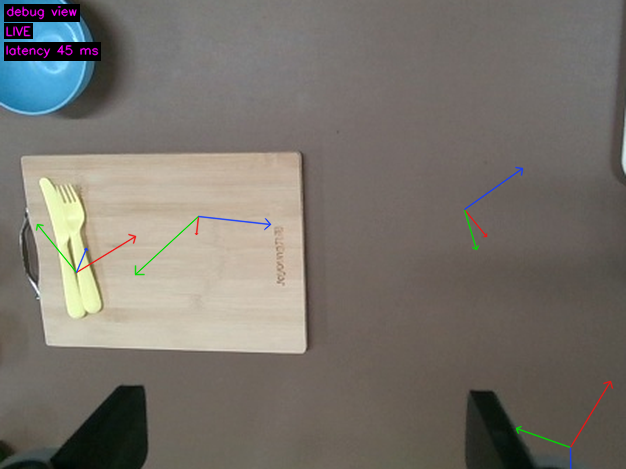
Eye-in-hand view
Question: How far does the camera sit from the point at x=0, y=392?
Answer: About 0.740 m

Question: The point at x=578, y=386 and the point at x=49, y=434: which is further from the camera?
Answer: The point at x=49, y=434

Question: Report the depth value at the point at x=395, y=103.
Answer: About 0.589 m

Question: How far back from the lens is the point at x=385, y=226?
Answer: About 0.622 m

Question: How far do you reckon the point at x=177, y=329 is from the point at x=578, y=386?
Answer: About 0.486 m

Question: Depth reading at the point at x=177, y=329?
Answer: About 0.672 m

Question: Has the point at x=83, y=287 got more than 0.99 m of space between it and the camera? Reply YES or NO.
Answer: NO

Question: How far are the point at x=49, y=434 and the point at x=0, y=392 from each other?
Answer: About 0.085 m

